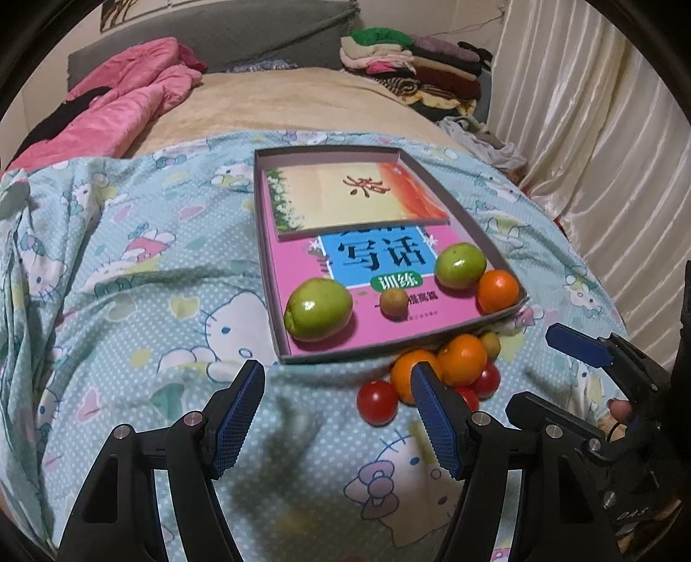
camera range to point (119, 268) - 19 centimeters.
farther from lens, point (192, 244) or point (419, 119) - Point (419, 119).
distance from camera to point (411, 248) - 26 centimeters.
